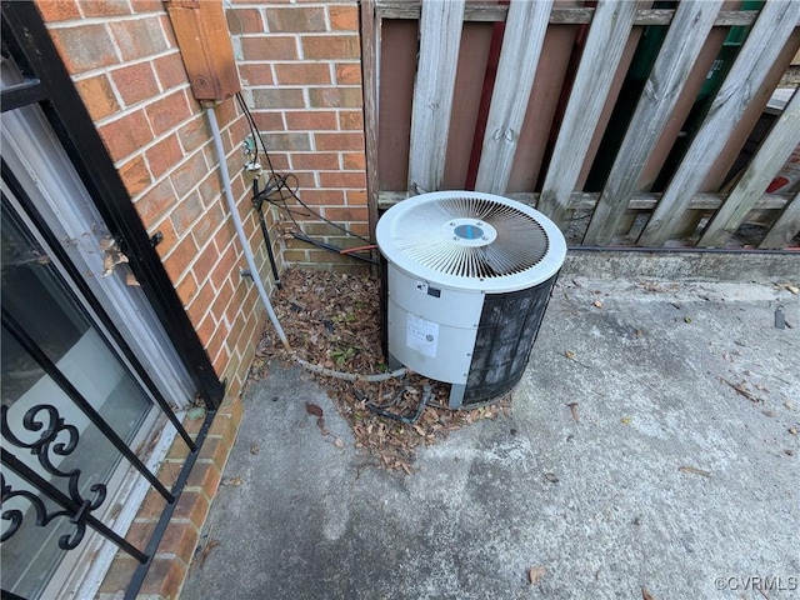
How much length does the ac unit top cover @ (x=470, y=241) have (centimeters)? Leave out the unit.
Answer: 64.9
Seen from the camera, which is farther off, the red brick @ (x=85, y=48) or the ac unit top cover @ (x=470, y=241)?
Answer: ac unit top cover
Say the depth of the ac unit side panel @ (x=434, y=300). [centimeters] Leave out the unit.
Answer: 145.6
